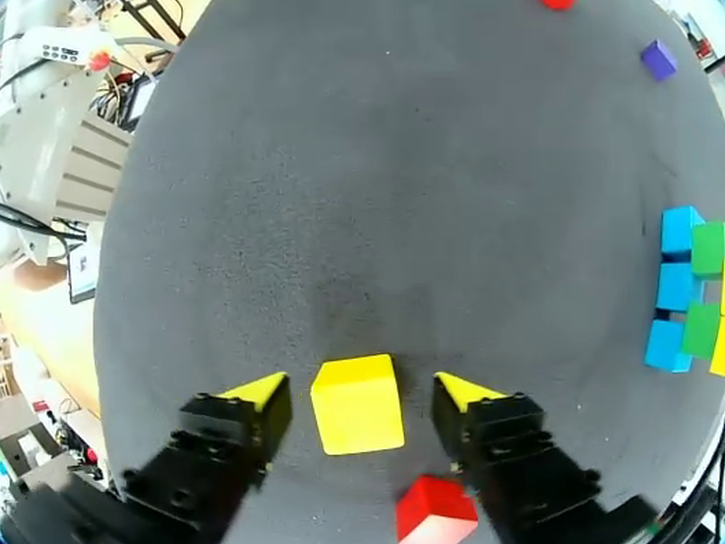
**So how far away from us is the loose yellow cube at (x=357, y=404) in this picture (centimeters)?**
It's about 9.1 cm away.

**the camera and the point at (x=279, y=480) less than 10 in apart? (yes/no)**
yes

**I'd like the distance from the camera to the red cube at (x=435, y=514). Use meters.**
It's 0.091 m away.

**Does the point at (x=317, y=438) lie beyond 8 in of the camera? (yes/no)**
no

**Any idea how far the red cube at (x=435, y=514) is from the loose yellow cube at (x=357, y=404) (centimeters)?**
approx 7.0 cm

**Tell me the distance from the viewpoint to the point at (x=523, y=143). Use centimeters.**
I'd say 12.0 cm.

